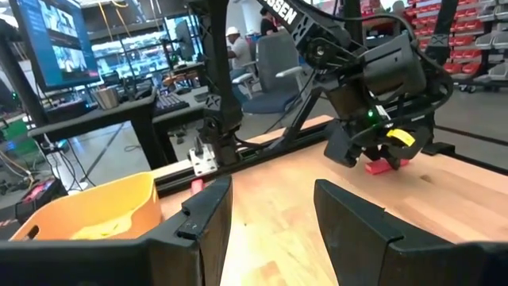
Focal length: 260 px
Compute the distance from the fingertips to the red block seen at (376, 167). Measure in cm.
41.1

